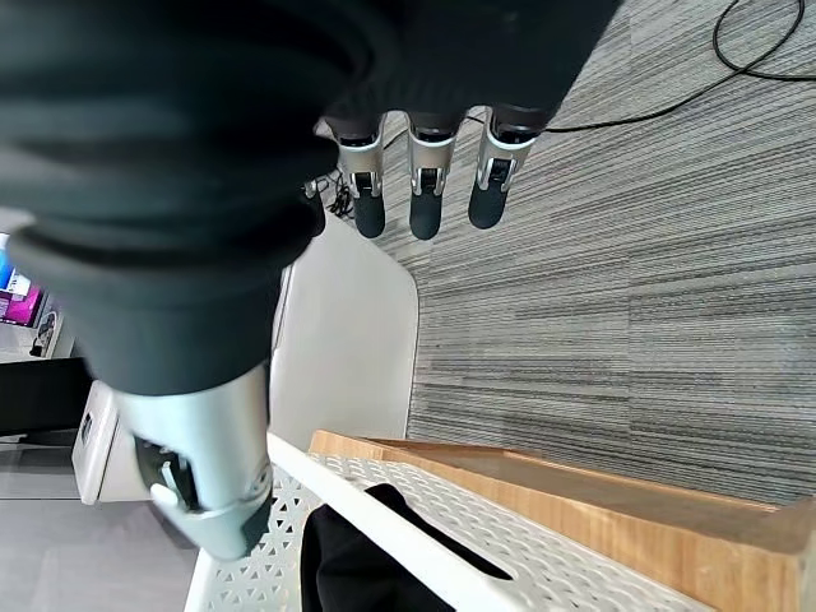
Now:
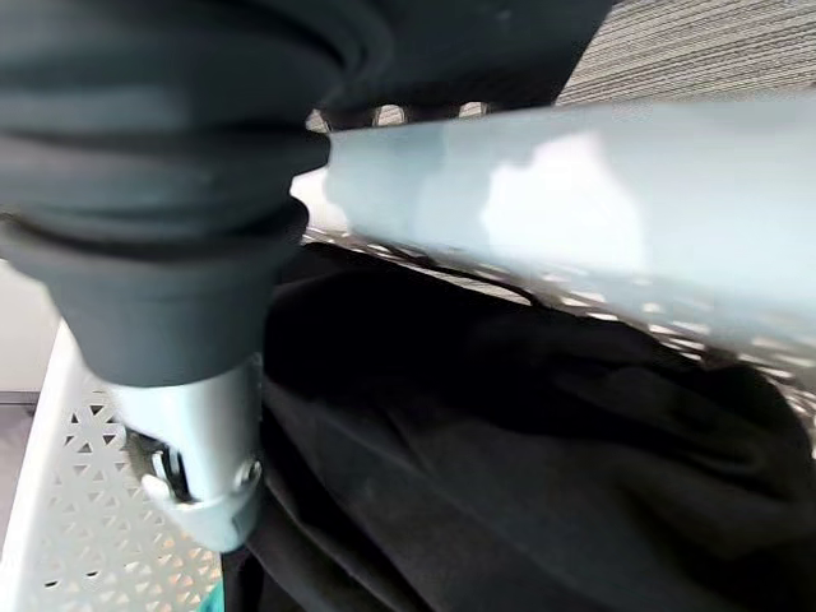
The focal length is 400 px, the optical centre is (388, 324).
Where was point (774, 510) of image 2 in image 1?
out of view
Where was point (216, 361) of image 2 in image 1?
on the gripper
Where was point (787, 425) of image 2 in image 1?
out of view
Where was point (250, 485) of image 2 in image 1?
on the gripper
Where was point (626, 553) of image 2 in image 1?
out of view
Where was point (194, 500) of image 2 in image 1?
on the gripper
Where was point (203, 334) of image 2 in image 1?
on the gripper
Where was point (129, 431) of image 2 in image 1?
on the gripper
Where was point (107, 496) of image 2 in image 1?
out of view
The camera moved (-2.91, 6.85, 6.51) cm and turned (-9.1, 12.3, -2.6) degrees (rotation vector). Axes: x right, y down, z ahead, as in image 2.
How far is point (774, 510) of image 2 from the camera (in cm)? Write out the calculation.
In image 1: out of view, so can't triangulate
Depth by eye ≈ 8.1 cm
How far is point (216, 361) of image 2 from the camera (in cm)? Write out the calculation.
In image 1: it moves with the camera, so can't triangulate
Depth by eye ≈ 5.3 cm
